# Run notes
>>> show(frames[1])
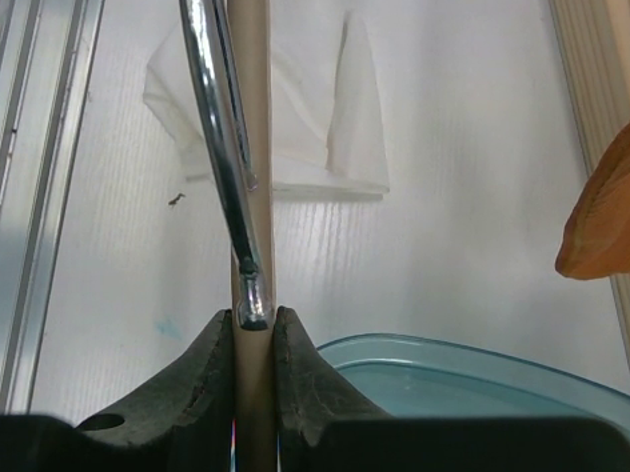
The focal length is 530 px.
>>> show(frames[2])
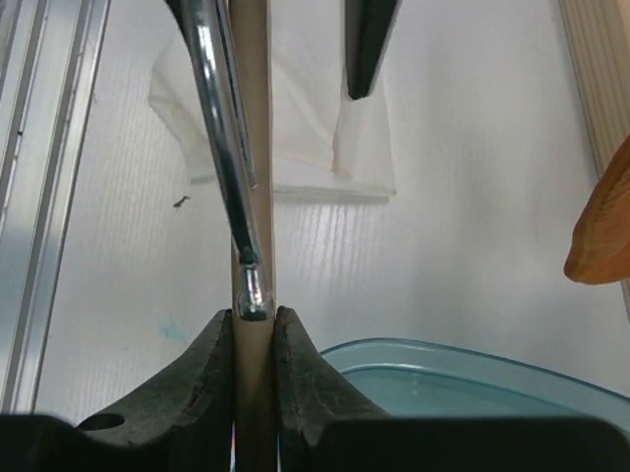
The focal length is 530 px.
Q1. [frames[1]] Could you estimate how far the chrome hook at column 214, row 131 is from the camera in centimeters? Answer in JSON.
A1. {"value_cm": 10.4}

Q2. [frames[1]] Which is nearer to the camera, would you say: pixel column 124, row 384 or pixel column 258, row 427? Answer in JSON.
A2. {"value": "pixel column 258, row 427"}

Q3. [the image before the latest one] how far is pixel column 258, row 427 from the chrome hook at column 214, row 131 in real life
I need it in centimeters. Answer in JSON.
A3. {"value_cm": 6.5}

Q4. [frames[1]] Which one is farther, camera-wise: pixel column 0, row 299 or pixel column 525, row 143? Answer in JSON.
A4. {"value": "pixel column 525, row 143"}

